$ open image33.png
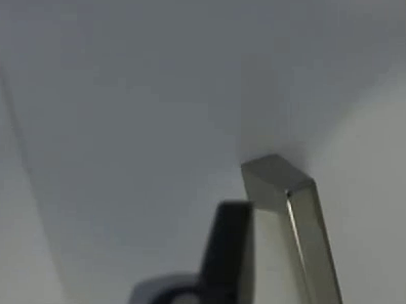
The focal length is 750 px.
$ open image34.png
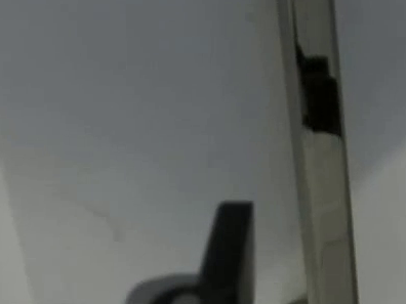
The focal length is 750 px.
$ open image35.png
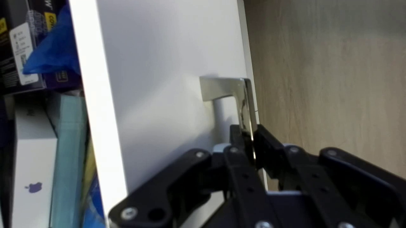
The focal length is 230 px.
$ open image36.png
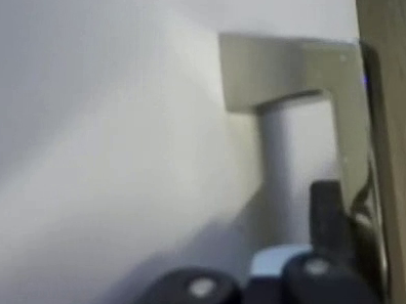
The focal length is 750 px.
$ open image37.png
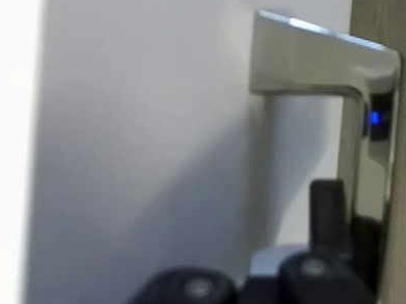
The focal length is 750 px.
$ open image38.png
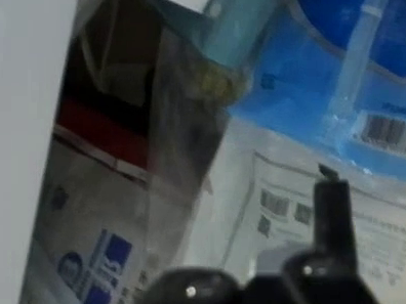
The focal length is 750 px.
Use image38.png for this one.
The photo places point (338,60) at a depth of thirteen inches.
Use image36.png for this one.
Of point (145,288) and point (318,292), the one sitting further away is point (145,288).
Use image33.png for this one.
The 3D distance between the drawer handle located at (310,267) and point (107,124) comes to three inches.
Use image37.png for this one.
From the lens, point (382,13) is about thirty-seven inches away.
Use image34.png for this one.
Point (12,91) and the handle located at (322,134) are three inches apart.
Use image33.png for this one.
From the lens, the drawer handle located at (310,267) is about ten inches away.
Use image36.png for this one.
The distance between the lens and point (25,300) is five inches.
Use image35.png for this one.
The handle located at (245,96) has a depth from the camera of six inches.
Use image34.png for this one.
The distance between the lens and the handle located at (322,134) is seven inches.
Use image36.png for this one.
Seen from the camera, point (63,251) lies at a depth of five inches.
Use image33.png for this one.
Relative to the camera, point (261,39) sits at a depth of eleven inches.
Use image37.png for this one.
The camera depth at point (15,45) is four inches.
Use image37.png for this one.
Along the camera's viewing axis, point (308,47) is seven inches out.
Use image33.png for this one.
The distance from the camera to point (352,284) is twelve inches.
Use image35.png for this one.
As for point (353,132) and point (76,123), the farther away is point (353,132).
